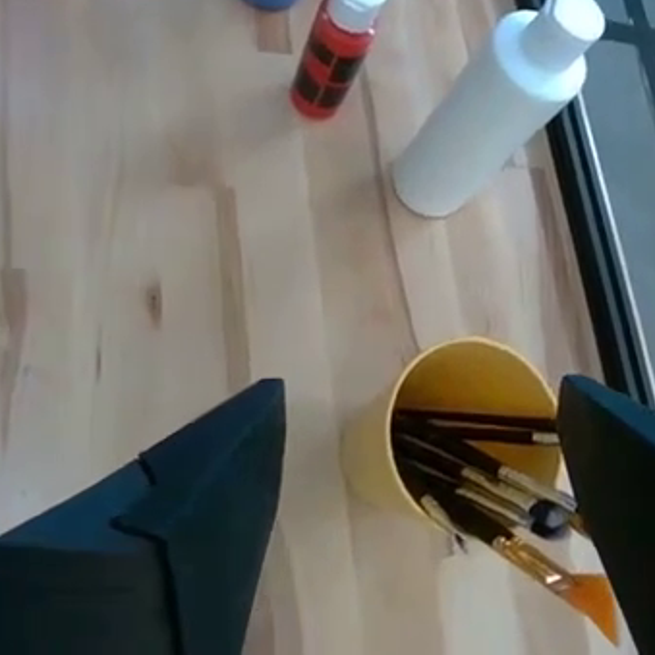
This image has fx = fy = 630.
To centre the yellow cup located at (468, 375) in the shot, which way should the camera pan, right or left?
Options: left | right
right
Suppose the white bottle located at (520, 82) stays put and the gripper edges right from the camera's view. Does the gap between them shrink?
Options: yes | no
yes
